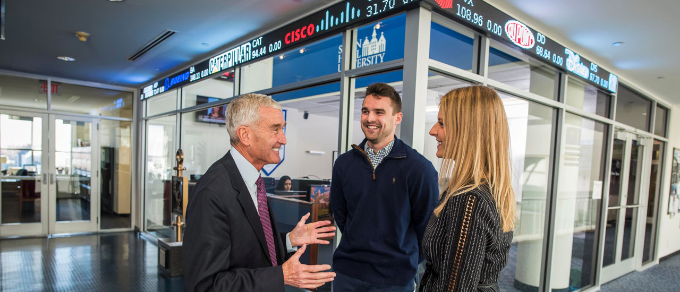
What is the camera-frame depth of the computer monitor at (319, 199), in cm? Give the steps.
Opposite edges: (319, 184), (321, 218)
Physical size parallel to the image plane ≈ 32.4 cm
Apparent size = sqrt((321 - 319)^2 + (218 - 184)^2) = 34 px
Focal length ≈ 380 px
Depth = focal length * physical size / apparent size = 380 * 32.4 / 34 = 362.1 cm
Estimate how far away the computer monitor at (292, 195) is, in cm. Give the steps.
Opposite edges: (274, 191), (309, 197)
Physical size parallel to the image plane ≈ 35.6 cm
Apparent size = sqrt((309 - 274)^2 + (197 - 191)^2) = 36 px
Depth = focal length * physical size / apparent size = 380 * 35.6 / 36 = 375.8 cm
